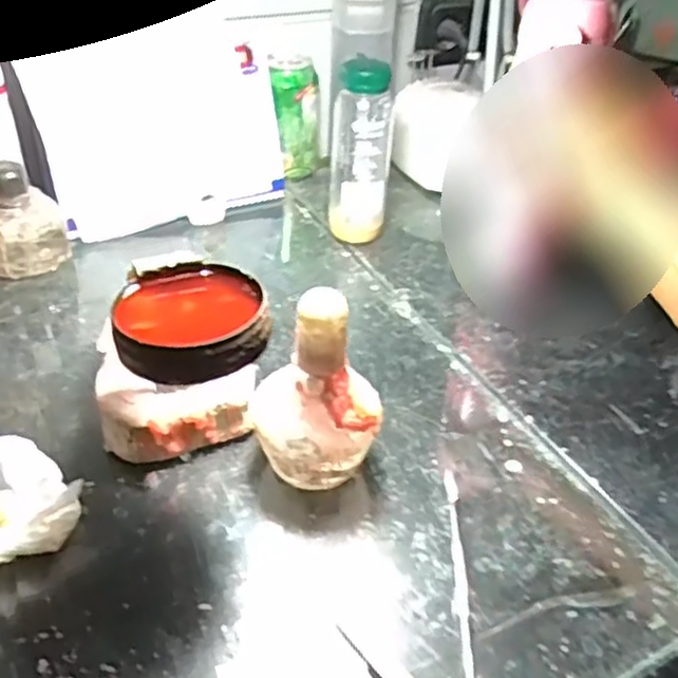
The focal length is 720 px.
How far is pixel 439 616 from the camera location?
14.64 inches

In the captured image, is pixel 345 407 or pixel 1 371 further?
pixel 1 371

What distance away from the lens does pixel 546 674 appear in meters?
0.35

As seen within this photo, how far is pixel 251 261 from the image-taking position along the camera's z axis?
633mm

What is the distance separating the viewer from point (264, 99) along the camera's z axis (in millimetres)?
678

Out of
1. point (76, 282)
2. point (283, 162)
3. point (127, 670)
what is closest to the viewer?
point (127, 670)

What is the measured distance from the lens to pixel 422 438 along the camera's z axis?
475 mm

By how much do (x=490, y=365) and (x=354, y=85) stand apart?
25.2cm

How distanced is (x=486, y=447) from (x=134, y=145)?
1.328 feet

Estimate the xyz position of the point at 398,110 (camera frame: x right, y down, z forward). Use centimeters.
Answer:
(6.4, -24.6, 77.7)

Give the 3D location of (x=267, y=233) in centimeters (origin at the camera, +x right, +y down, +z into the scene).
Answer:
(-6.7, -9.9, 68.3)

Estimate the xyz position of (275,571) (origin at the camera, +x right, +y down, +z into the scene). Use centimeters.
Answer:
(-3.5, 12.6, 39.0)

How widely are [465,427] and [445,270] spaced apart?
19.1 cm

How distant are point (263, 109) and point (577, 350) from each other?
0.36m

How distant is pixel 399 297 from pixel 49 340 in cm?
27.6

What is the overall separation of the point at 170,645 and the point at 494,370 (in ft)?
0.97

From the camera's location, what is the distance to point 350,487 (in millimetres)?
442

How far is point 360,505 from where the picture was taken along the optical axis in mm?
430

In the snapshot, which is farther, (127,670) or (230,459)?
(230,459)

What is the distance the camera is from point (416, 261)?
0.65 meters

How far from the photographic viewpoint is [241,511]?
421mm

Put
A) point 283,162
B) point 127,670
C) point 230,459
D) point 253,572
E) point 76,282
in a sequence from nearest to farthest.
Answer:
point 127,670, point 253,572, point 230,459, point 76,282, point 283,162

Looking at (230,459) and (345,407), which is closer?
(345,407)
